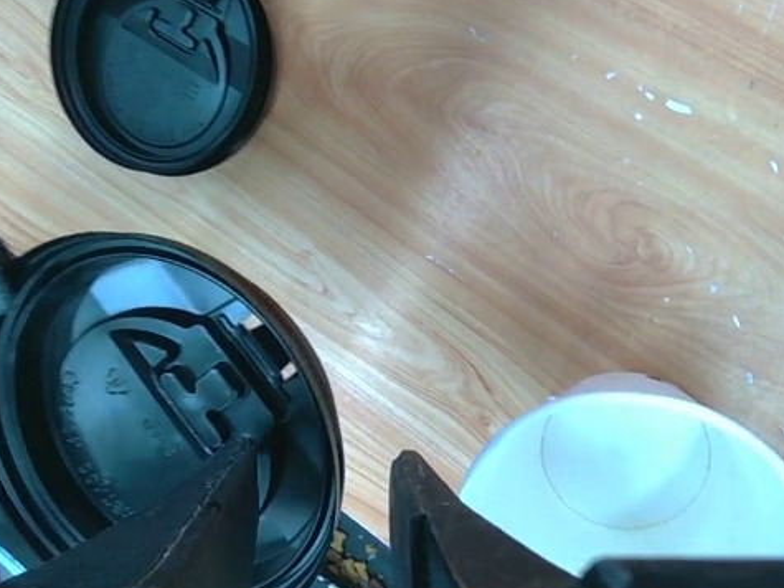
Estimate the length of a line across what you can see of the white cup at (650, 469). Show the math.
Physical span ≈ 7.3 cm
Edges: (465, 484), (781, 460)
Span in the image = sqrt((781 - 465)^2 + (484 - 460)^2) = 317 px
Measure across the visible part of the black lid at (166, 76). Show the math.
Physical span ≈ 9.2 cm
Edges: (55, 76), (271, 76)
Span in the image = 271 - 55 = 216 px
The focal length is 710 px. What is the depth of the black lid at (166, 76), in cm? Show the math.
Depth = focal length * physical span / span in the image = 710 * 9.2 / 216 = 30.2 cm
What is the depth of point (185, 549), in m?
0.09
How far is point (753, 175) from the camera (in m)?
0.25
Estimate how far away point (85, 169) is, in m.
0.34
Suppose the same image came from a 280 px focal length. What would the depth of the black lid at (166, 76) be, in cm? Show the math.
Depth = focal length * physical span / span in the image = 280 * 9.2 / 216 = 11.9 cm
